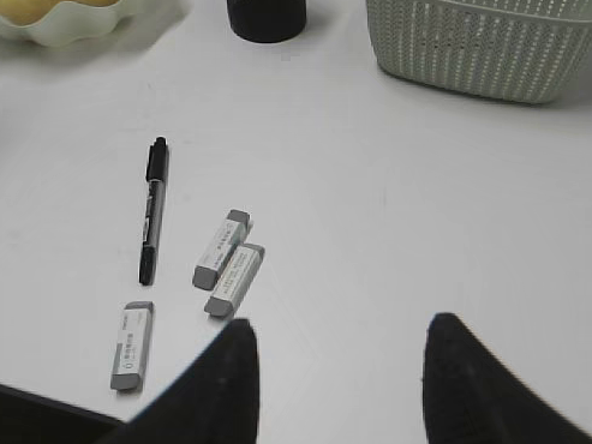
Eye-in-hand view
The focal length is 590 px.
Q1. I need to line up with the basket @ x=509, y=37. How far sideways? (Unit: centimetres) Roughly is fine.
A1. Right: 13 cm

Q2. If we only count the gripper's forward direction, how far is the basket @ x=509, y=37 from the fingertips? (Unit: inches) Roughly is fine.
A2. 14 in

